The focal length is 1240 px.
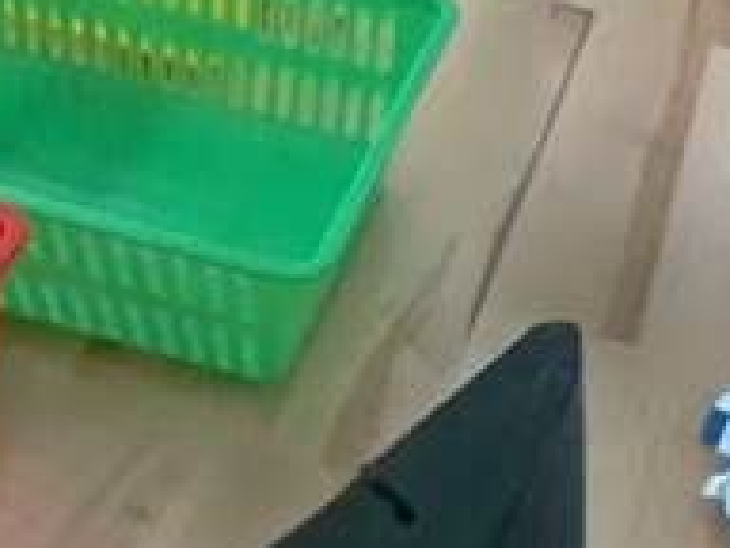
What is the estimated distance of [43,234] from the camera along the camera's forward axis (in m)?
0.361

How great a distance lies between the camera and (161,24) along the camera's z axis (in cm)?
45.4

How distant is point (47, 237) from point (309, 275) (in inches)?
2.90

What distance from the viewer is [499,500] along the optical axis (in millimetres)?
74

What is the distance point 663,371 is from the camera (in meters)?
0.416

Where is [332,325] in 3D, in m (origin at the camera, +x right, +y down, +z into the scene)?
(-0.009, 0.016, 0.419)

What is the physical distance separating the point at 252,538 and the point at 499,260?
14.3cm

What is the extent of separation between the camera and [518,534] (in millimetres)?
73

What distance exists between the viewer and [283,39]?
44.1 centimetres

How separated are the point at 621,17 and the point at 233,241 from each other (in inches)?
9.38

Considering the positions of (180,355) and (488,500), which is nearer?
(488,500)

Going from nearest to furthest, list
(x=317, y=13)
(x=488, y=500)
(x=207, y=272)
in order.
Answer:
(x=488, y=500) < (x=207, y=272) < (x=317, y=13)

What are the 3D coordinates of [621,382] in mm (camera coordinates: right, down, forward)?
(86, 37, 411)

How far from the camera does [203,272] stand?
0.352 m

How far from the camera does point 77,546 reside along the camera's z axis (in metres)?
0.352

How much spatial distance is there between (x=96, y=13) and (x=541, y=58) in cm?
18.9

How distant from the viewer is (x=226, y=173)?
1.491ft

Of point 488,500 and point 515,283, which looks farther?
point 515,283

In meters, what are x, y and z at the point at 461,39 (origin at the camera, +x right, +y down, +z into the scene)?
(0.043, -0.102, 0.540)

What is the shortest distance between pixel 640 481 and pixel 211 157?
0.191 m

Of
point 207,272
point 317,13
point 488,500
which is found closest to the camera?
point 488,500

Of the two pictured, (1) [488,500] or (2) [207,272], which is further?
(2) [207,272]

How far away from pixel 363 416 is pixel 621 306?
0.349ft
